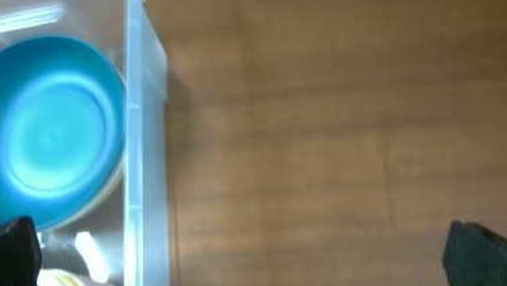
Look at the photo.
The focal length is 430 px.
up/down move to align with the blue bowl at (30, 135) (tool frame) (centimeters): 18 down
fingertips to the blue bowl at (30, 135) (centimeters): 45
